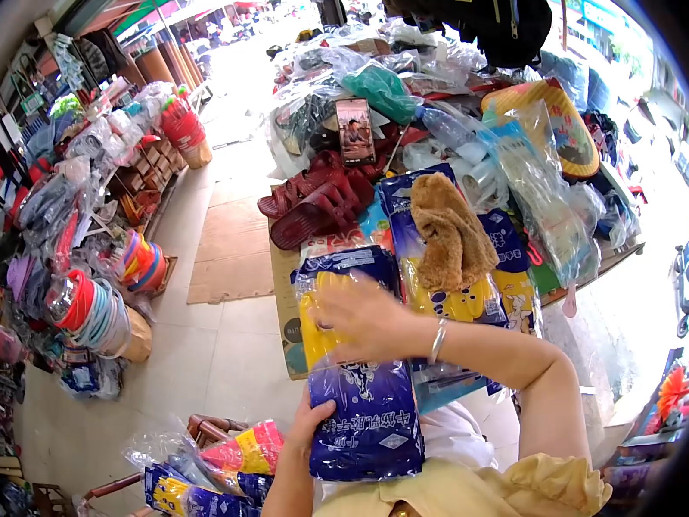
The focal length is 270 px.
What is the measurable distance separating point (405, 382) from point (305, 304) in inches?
7.51

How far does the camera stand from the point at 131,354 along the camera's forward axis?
1.07 meters

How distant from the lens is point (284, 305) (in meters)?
0.47

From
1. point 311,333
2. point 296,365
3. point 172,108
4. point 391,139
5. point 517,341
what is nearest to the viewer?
point 517,341

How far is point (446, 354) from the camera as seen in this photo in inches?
11.23

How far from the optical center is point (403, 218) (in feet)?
1.54

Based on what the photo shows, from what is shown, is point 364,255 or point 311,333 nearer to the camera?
point 311,333

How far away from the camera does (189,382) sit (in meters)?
1.05

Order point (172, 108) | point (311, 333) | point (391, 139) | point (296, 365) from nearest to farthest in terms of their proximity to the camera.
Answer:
point (311, 333) → point (296, 365) → point (391, 139) → point (172, 108)

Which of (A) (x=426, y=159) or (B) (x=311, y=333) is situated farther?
(A) (x=426, y=159)

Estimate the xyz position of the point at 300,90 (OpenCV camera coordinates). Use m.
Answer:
(-0.105, -0.451, 0.600)

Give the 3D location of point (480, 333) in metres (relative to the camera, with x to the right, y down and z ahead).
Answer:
(0.164, 0.087, 0.278)

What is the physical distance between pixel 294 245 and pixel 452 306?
0.32m

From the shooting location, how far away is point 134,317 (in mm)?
1136

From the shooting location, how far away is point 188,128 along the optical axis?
1.72 meters

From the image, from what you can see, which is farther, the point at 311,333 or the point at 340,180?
the point at 340,180

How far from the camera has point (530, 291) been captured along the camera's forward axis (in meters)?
0.40

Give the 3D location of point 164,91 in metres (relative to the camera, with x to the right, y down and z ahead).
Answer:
(-1.457, -1.429, 1.500)

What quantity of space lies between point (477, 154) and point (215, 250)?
4.888ft

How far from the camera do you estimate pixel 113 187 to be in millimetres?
1422

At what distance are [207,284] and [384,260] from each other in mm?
1325

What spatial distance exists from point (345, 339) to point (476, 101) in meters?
0.85

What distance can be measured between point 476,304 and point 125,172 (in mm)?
2383
